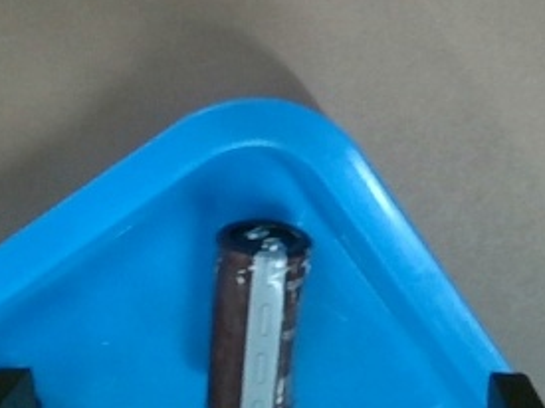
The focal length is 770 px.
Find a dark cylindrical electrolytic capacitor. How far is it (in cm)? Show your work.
Pixel: (260, 268)
Endpoints: (214, 324), (293, 330)
Size in pixels = √((293 - 214)² + (330 - 324)²) = 79 px
Actual size ≈ 2.4 cm
Distance = focal length · actual size / size in pixels = 770 · 2.4 / 79 = 23.4 cm
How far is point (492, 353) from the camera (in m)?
0.237
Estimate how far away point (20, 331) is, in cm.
25.0
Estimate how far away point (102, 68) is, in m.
0.234
